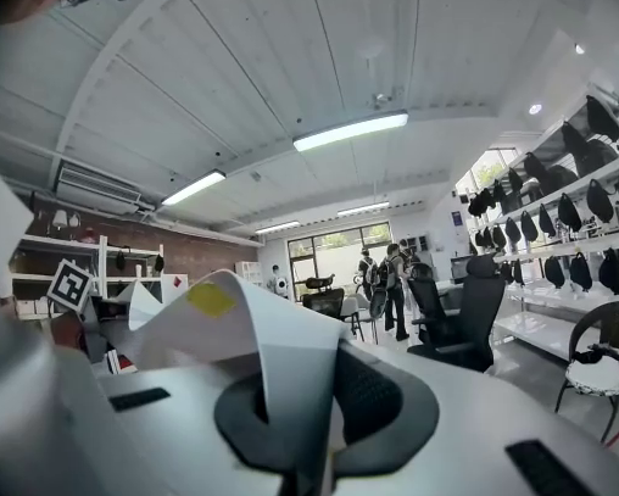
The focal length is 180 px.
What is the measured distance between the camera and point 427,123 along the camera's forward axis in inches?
63.29

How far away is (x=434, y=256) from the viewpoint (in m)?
3.96

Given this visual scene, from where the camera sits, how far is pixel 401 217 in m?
4.25

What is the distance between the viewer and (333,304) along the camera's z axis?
6.180ft

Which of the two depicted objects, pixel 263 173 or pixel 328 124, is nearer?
pixel 328 124

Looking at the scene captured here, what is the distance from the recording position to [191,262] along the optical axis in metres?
3.97

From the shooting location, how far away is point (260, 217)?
4280 mm

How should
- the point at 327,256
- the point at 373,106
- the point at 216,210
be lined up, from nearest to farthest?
the point at 373,106, the point at 216,210, the point at 327,256

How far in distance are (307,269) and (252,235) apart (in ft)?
5.95

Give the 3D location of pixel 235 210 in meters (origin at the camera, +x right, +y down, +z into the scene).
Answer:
(-1.636, -0.829, 3.967)

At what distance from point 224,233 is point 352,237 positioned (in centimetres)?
330.4

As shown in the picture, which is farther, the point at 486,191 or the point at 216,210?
the point at 216,210

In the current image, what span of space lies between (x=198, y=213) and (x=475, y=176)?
7870 mm

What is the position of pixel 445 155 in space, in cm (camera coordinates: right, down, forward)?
(225.4, -160.9, 242.2)

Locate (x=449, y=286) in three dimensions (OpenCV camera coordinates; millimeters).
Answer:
(1622, 462, 1760)

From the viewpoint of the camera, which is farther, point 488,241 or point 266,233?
point 266,233

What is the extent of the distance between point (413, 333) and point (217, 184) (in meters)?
3.98

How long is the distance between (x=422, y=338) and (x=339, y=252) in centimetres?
327.8

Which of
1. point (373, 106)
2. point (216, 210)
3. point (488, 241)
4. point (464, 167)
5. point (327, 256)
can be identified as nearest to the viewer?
point (373, 106)

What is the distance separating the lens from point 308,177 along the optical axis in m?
3.06

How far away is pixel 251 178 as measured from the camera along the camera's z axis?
2882mm

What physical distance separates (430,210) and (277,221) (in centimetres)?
394.8

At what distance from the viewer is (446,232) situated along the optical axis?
389.3cm
